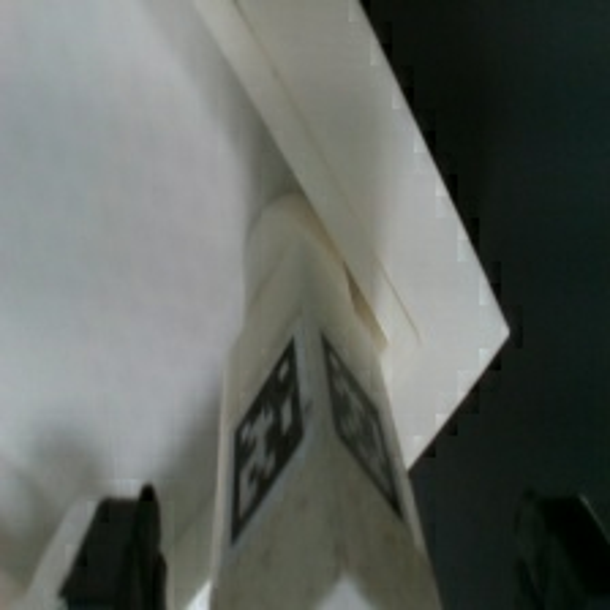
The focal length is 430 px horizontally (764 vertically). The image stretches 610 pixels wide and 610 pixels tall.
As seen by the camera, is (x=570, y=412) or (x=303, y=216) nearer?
(x=303, y=216)

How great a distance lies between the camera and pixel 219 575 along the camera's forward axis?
0.081 meters

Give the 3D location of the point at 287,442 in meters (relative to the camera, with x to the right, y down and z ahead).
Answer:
(-0.004, 0.015, 0.080)

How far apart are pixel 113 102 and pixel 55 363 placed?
5.8 cm

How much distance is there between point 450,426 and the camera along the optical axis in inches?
6.99

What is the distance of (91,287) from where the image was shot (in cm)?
14.3

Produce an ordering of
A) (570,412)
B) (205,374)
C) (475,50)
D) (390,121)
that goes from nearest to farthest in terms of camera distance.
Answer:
(390,121) → (475,50) → (205,374) → (570,412)

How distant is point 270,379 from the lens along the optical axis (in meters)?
0.096

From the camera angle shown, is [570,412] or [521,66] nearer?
[521,66]

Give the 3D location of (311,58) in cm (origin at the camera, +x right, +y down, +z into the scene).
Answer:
(0.1, -3.3, 10.5)

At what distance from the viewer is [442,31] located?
13.4 cm

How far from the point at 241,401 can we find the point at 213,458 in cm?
7.0

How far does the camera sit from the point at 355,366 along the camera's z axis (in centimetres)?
9.2

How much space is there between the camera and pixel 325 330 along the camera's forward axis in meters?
0.096

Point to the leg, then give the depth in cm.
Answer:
[306,409], 7.9 cm

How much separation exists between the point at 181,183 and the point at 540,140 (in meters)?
0.121

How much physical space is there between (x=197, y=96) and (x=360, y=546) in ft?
0.314

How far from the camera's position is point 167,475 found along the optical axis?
16.7cm
